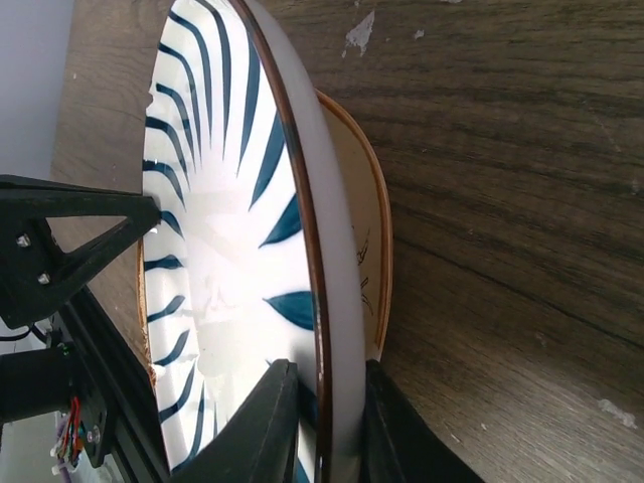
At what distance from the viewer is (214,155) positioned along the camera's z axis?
0.503ft

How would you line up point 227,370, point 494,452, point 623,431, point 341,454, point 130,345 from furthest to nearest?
point 130,345 > point 227,370 > point 494,452 > point 623,431 > point 341,454

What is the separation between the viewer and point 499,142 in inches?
5.21

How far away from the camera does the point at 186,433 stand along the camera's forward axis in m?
0.18

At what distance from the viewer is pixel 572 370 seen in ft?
0.38

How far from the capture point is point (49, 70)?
54.8 centimetres

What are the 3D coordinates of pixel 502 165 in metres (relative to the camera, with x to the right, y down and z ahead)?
(0.061, -0.026, 0.131)

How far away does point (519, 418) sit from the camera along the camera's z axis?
0.408 ft

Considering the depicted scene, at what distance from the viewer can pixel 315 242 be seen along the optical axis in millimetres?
67

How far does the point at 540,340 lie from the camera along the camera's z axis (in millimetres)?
121

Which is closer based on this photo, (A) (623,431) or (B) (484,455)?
(A) (623,431)

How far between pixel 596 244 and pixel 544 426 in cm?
5.8

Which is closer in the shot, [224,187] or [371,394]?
[371,394]

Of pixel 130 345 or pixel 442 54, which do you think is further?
pixel 130 345

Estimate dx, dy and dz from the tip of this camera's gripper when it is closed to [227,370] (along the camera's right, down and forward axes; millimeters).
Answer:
(-38, 16, 59)

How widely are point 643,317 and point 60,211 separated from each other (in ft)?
0.77

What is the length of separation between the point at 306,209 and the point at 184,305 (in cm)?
14.9

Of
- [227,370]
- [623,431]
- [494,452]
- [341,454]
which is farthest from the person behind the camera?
[227,370]

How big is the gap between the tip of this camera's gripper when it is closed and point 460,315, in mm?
66

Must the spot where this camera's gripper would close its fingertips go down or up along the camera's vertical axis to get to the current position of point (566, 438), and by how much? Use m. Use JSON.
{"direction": "down", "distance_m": 0.024}

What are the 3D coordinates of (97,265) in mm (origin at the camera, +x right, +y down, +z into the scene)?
(-119, 13, 207)

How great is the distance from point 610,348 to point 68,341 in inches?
17.91

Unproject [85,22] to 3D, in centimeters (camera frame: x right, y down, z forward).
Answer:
(-27.5, -25.6, 45.4)

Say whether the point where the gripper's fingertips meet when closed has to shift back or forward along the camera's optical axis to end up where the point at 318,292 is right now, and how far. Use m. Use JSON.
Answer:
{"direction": "back", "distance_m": 0.029}

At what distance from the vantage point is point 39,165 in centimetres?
57.5

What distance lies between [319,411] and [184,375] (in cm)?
14.5
